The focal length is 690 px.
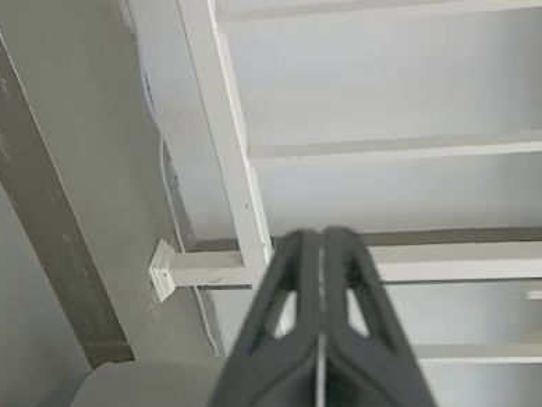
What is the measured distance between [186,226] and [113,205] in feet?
0.91

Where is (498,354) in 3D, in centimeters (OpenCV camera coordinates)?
(36.9, 24.6, 109.2)

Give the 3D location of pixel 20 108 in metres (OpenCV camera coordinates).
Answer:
(-0.273, -0.104, 0.751)

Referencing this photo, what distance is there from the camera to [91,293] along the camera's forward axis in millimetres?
908

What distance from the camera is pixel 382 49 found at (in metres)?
1.05

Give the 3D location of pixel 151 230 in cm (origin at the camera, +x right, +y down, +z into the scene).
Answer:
(-18.6, 4.2, 106.6)

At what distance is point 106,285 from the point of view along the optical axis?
2.963 feet

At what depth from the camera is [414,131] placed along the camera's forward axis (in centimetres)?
112.8

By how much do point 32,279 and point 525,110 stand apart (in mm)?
773

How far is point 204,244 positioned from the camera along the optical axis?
1.22 m

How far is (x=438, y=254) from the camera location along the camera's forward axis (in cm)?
99.6

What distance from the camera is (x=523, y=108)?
3.502 ft

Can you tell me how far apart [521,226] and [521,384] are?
0.31 meters

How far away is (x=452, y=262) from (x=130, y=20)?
598 millimetres

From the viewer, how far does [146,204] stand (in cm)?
105.0

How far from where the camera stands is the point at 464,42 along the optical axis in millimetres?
1024
